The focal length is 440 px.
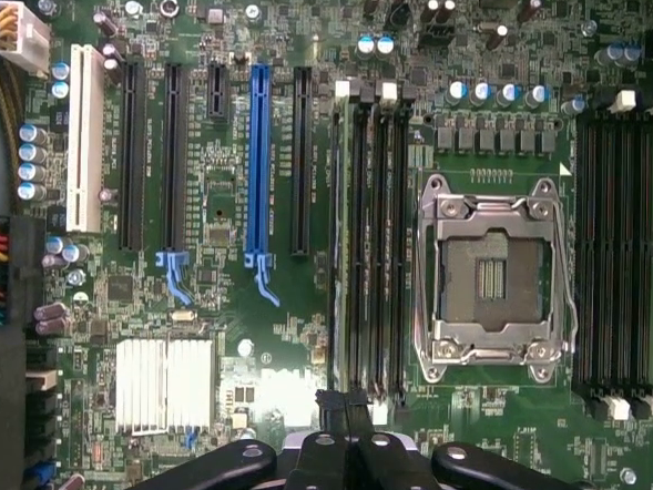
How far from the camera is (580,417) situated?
225 mm

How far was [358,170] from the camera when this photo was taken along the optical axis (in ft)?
0.718

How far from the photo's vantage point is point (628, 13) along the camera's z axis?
22.8cm

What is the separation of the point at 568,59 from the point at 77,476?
12.85 inches

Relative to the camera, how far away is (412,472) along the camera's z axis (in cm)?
8.6

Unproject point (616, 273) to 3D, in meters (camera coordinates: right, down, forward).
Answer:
(0.150, 0.015, 0.225)

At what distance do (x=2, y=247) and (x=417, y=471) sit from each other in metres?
0.192

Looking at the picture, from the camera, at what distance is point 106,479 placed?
21.3 cm

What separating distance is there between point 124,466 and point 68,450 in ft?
0.094

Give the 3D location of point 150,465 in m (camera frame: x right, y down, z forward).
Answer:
(-0.088, 0.110, 0.215)

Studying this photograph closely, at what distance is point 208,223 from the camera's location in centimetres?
21.6

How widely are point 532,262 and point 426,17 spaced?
134 mm

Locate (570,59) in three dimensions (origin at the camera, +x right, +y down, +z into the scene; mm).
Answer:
(127, -97, 226)

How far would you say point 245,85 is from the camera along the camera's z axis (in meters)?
0.218

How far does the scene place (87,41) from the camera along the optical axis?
213 mm

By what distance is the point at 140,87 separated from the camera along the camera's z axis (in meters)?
0.213

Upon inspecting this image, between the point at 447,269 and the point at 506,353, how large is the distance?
0.051 m

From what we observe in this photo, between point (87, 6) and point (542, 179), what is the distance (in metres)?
0.246
